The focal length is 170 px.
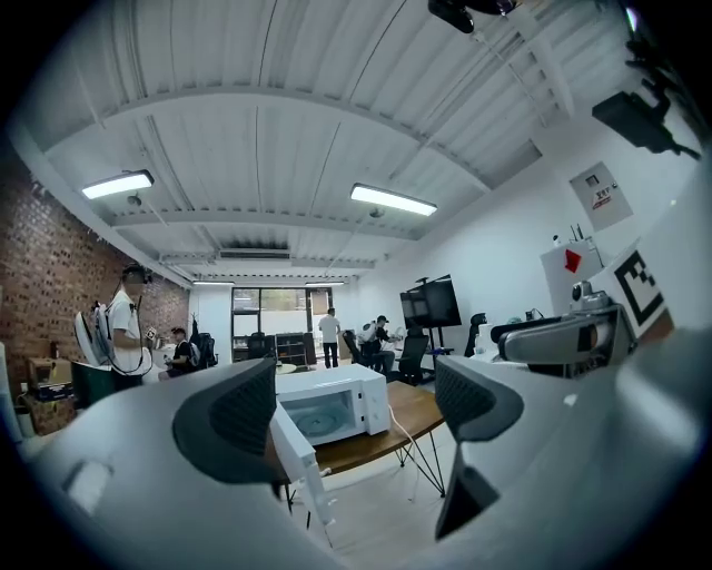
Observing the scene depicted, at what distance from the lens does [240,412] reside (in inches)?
1.92

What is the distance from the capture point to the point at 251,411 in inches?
2.17

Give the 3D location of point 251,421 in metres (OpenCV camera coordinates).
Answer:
(-0.047, 0.062, 0.054)

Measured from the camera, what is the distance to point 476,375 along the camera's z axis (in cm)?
6.0

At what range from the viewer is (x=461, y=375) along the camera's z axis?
0.220 feet

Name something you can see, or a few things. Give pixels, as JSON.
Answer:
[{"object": "microwave", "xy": [333, 406]}]

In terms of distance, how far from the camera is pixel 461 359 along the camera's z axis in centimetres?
8.0

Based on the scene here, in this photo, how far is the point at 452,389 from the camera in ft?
0.24

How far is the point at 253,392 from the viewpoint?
0.06 metres

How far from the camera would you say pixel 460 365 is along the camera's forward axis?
7.2cm

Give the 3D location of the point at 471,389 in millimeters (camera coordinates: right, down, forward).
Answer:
(51, 49, 60)
